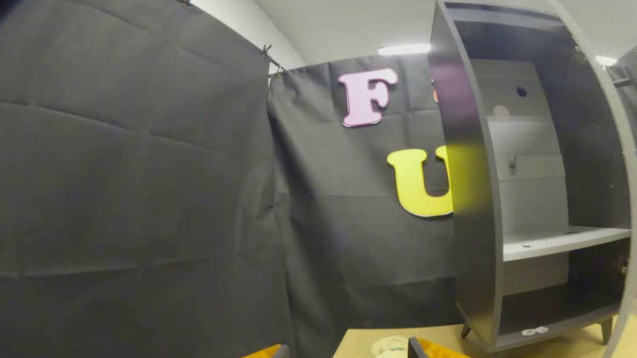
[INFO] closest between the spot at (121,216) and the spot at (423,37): The spot at (121,216).
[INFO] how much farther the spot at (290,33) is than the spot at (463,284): 81.9 in.
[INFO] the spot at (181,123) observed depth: 31.6 in.
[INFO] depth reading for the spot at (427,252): 37.3 in.
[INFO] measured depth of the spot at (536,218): 23.8 in.
